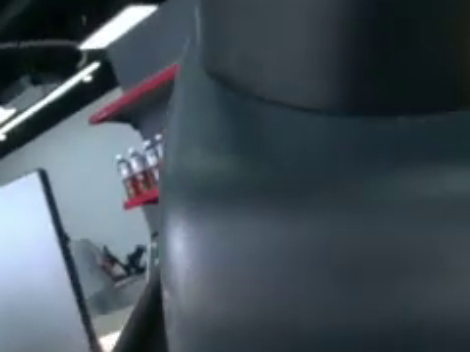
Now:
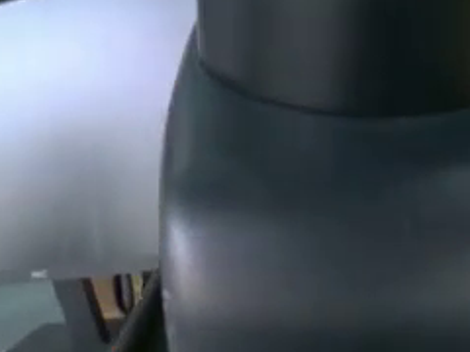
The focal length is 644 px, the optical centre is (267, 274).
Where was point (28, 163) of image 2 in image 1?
out of view
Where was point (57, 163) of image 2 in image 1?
out of view
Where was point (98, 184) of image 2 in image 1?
out of view
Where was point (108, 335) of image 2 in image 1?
out of view
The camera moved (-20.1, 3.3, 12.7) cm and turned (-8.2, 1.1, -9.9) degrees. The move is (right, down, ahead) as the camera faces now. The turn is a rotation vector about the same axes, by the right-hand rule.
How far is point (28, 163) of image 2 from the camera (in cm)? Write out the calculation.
Same point in image 1: out of view, so can't triangulate
Depth by eye ≈ 63.3 cm
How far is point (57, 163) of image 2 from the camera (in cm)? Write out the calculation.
Same point in image 1: out of view, so can't triangulate
Depth by eye ≈ 62.4 cm
